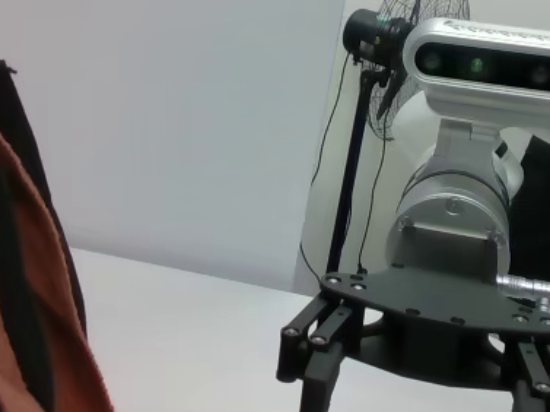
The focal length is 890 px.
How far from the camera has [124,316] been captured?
674 mm

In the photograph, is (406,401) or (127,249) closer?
(406,401)

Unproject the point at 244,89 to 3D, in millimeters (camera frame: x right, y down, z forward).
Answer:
(-28, -106, 804)

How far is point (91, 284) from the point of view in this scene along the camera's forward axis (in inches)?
28.88

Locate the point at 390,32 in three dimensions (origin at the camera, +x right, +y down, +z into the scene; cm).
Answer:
(30.0, -45.1, 228.7)

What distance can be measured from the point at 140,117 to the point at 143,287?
6.37 inches

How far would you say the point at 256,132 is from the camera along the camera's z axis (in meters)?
0.813

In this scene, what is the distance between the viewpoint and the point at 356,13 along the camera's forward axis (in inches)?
93.23

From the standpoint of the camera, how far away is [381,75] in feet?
8.248

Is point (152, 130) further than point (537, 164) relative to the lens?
No

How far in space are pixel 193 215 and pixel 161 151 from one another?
67 mm

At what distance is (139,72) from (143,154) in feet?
0.248

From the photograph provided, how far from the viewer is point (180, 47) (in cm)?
79.8

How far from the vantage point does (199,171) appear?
0.823m

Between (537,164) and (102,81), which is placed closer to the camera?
(102,81)

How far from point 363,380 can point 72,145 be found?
0.364 m

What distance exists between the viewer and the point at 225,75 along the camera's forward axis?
2.628ft

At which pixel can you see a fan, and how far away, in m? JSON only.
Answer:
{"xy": [415, 5], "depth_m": 2.429}
